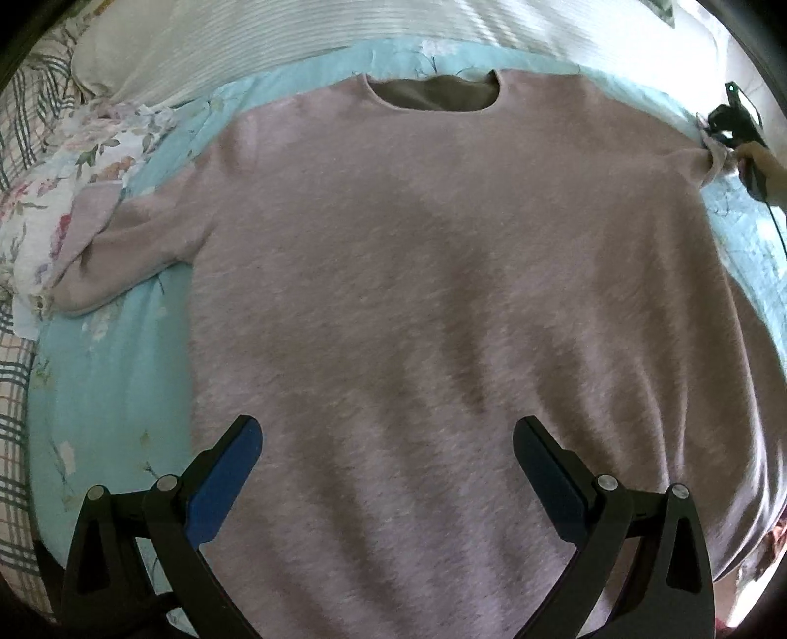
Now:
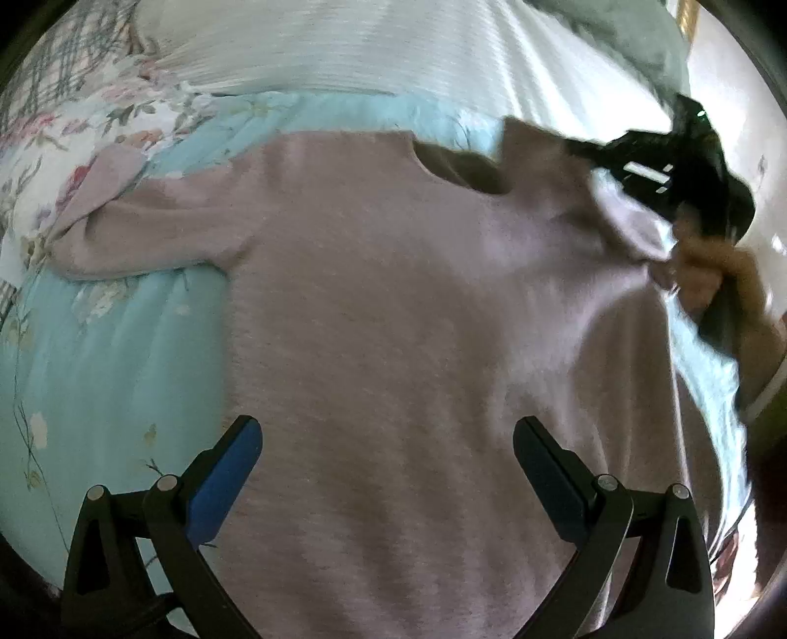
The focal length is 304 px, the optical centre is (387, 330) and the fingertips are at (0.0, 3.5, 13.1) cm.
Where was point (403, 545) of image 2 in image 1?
[383, 538]
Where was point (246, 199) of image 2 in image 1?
[205, 190]
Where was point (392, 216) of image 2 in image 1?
[351, 159]
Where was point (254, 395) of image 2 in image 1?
[214, 380]
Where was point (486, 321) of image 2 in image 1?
[469, 244]
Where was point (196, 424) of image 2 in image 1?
[177, 420]
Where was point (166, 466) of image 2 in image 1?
[160, 466]
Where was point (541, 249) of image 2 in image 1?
[538, 154]
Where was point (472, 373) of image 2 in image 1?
[458, 311]
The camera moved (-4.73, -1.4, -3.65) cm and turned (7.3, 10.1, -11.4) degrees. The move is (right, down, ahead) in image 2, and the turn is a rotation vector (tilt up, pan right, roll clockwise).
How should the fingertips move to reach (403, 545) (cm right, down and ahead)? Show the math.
Match in image 1: (383, 538)
Lens distortion: too large to triangulate
Depth ≈ 13.3 cm
Right of the camera ≈ 0.8 cm
Down from the camera ≈ 11.6 cm
Offset = (right, down, depth) − fingertips = (0.8, 11.6, 13.3) − (0.0, 3.5, 13.1) = (0.8, 8.1, 0.2) cm
Between the fingers? no
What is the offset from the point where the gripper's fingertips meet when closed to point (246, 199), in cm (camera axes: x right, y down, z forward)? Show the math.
Match in image 1: (205, 190)
Lens distortion: too large to triangulate
Depth ≈ 25.8 cm
Right of the camera ≈ -14.0 cm
Down from the camera ≈ -13.0 cm
Offset = (right, down, depth) − fingertips = (-14.0, -13.0, 25.8) − (0.0, 3.5, 13.1) = (-14.0, -16.5, 12.7) cm
Between the fingers? no
